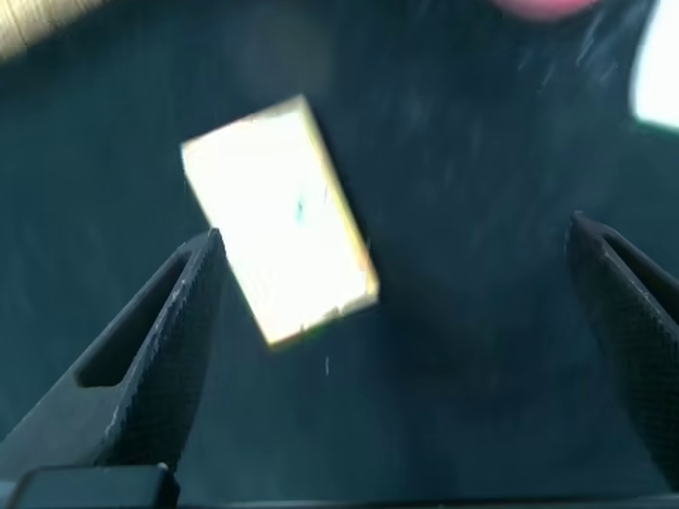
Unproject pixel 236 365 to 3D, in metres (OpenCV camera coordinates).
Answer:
(-0.056, 0.061, 0.254)

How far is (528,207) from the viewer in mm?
233

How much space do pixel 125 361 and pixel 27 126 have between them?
207 mm

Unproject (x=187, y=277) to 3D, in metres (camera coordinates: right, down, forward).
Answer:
(-0.030, 0.005, 0.093)

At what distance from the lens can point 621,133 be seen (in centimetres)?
22.3

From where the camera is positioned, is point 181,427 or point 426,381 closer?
point 181,427

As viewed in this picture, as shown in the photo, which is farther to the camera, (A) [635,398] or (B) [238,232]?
(B) [238,232]

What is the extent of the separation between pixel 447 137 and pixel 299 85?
0.077 meters

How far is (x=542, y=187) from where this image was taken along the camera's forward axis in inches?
9.06

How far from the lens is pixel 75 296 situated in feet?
0.805

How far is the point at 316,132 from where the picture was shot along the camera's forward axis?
225mm

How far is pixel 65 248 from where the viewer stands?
0.787 ft

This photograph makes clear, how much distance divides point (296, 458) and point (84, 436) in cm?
22.7

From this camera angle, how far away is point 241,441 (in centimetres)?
26.6

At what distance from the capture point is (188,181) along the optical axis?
0.758 feet

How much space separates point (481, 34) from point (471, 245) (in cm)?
10.3

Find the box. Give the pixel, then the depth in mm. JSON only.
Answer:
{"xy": [282, 219], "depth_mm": 231}
